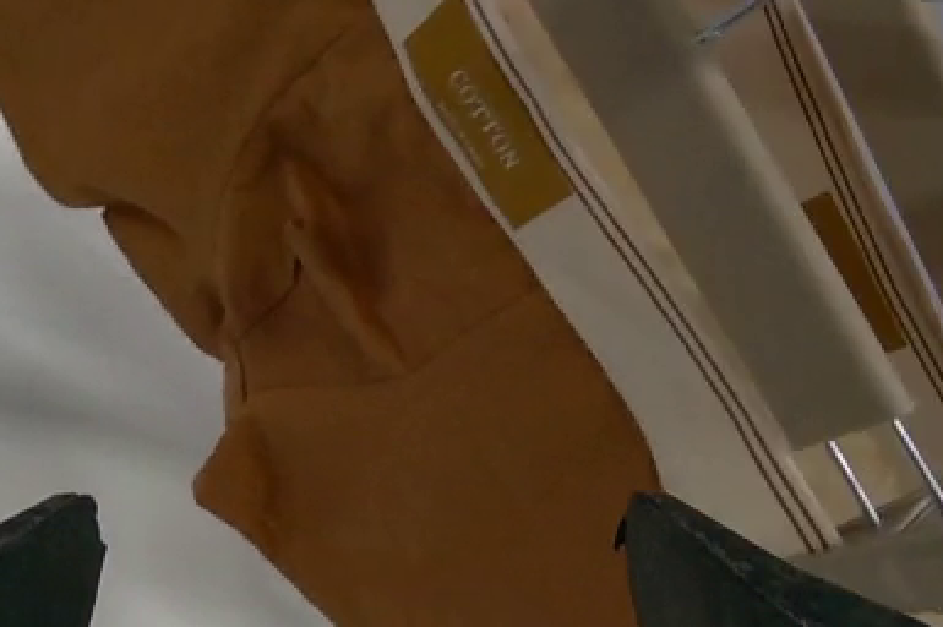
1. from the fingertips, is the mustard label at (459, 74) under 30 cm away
Yes.
